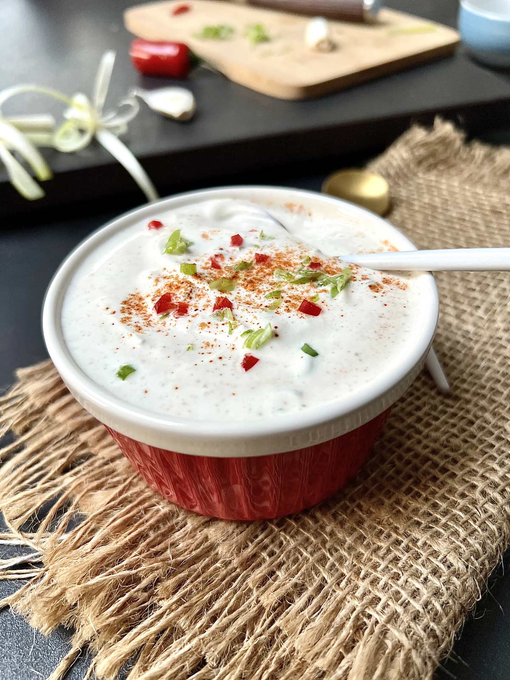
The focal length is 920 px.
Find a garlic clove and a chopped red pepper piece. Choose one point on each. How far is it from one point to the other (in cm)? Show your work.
Garlic clove: at (169, 101), depth ≈ 37.2 cm
Chopped red pepper piece: at (160, 58), depth ≈ 40.5 cm
Difference in the image plane ≈ 2.8 cm
Depth difference = 40.5 - 37.2 = 3.3 cm
Distance = √(difference in the image plane² + depth difference²) = √(2.8² + 3.3²) = 4.3 cm
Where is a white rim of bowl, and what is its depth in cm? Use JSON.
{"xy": [216, 427], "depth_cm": 21.9}
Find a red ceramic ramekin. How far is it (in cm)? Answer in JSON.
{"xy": [260, 445], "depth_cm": 22.1}
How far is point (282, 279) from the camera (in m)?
0.255
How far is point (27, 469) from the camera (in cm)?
26.4
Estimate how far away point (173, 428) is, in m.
0.221
